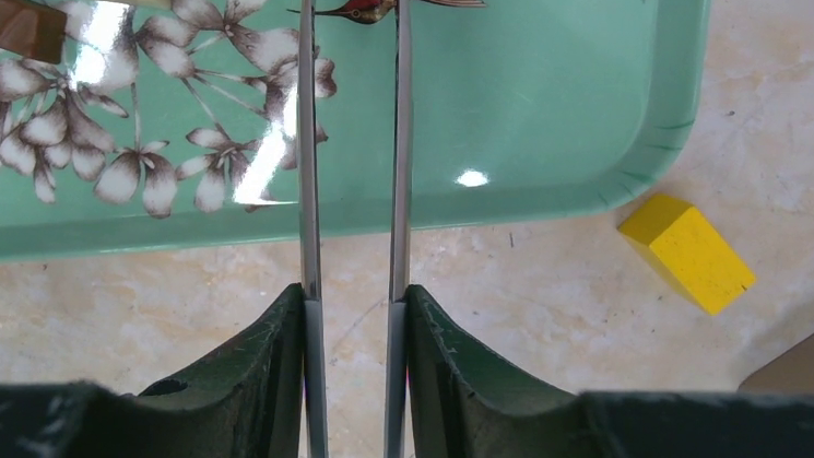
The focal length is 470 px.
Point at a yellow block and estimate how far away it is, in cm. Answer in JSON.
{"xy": [675, 239], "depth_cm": 19.8}
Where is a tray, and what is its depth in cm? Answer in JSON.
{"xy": [115, 152], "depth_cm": 19.9}
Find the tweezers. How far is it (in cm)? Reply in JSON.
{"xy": [399, 281], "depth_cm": 13.2}
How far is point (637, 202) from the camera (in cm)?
21.9
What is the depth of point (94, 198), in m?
0.20
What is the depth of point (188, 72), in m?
0.19
